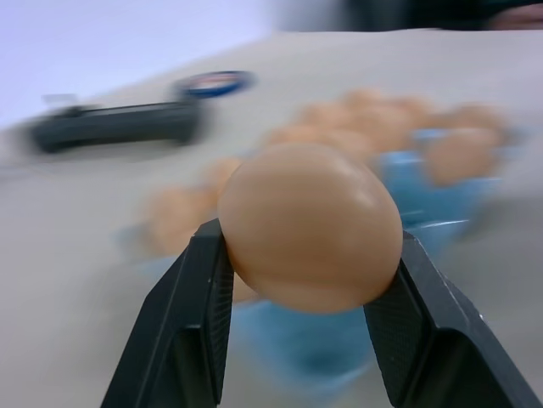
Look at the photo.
How far away does the tan egg @ (310, 224) sit from the point where this was shot? Use cm. Leave out the unit. Answer "NOT_FOUND" if you can't see it.
=> 7.0
please estimate depth for the surface at (343, 203)
Use cm. Leave out the unit.
=> 6.9
Give me the range from the camera to the surface at (244, 245). Use cm. Leave out the unit.
=> 7.6
